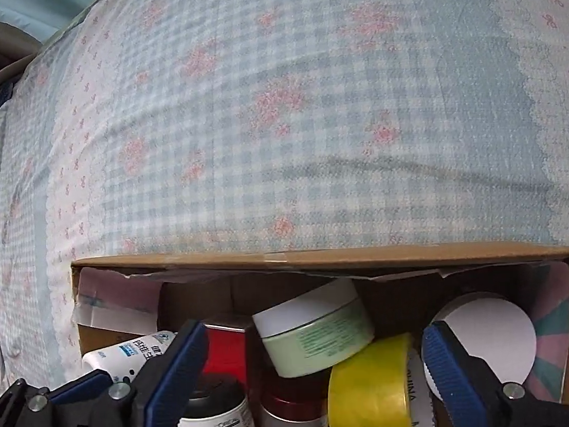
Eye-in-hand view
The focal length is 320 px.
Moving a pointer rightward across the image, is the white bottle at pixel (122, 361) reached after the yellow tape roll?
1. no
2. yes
1

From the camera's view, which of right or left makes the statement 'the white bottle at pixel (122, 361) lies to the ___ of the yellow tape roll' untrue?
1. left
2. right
2

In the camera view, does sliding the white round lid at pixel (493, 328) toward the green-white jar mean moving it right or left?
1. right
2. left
2

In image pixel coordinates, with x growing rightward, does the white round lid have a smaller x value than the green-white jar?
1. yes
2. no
2

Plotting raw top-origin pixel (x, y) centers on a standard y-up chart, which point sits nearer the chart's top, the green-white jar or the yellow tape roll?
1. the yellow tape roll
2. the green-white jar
1

